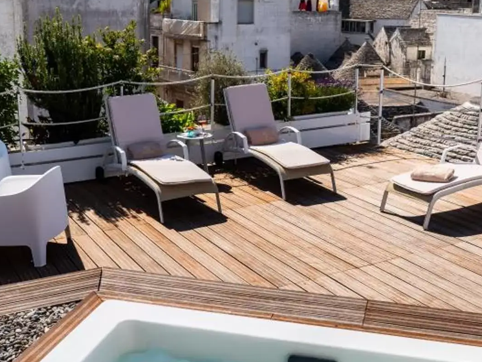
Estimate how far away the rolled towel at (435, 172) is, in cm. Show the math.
Edges: (410, 176), (455, 174)
Actual size ≈ 37.2 cm
Size in pixels = sqrt((455 - 410)^2 + (176 - 174)^2) = 45 px
Focal length ≈ 710 px
Distance = focal length * actual size / size in pixels = 710 * 37.2 / 45 = 586.9 cm
